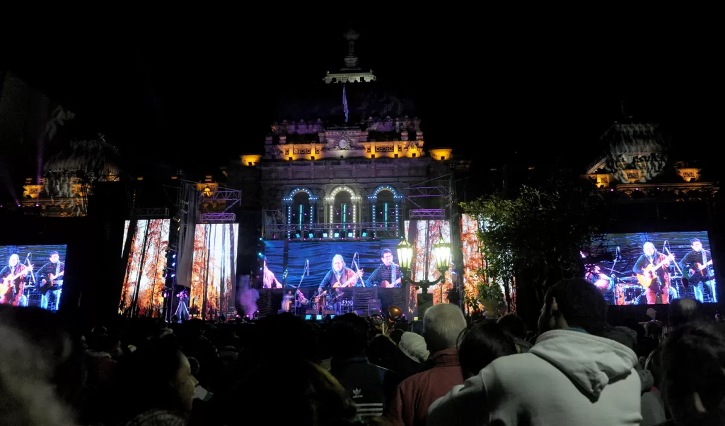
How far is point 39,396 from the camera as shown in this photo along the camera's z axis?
1.69 metres

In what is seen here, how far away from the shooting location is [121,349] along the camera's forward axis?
7574 millimetres

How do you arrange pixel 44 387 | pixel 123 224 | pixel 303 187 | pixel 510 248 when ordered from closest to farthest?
pixel 44 387 < pixel 510 248 < pixel 123 224 < pixel 303 187

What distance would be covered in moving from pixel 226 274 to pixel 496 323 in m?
29.1

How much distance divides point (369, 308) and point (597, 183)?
61.6ft

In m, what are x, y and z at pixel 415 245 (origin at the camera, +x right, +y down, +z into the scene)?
(3.26, 2.03, 30.16)

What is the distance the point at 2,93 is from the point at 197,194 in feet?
45.7

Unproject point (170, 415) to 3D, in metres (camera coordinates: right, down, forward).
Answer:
(-0.92, 0.97, 2.33)

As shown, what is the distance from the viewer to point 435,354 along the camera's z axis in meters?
3.69

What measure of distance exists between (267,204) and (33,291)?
14672mm

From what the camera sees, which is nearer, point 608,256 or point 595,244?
point 608,256

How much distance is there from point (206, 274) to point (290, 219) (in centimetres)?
695

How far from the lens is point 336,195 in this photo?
114 ft

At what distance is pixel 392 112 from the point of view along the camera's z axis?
125ft

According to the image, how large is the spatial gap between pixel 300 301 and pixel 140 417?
2617 centimetres

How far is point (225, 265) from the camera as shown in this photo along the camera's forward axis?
1203 inches

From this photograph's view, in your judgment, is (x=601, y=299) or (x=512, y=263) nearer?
(x=601, y=299)

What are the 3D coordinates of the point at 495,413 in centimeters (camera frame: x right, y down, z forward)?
(57, 86, 211)

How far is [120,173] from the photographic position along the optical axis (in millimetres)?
36094

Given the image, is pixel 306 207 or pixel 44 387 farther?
pixel 306 207

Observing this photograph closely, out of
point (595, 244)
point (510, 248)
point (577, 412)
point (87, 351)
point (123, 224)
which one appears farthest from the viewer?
point (595, 244)

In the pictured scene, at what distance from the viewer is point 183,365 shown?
2572mm

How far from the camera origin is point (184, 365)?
2.59 metres
